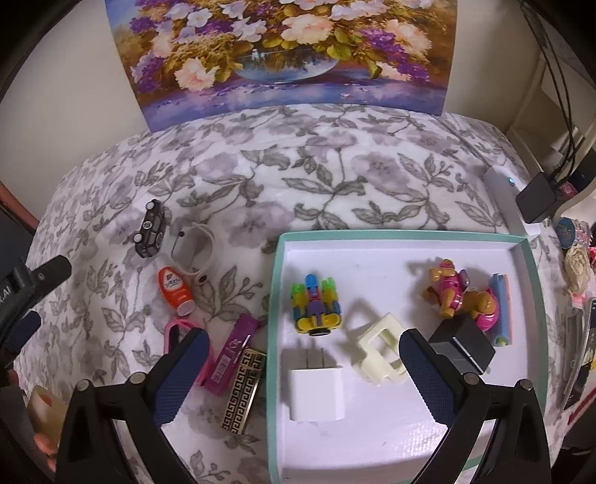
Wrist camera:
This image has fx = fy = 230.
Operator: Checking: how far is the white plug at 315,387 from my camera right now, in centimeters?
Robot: 14.8 cm.
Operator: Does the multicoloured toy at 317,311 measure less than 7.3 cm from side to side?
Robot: Yes.
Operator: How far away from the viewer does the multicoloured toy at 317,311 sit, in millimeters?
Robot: 159 mm.
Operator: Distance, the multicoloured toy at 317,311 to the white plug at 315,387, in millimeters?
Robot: 57 mm.
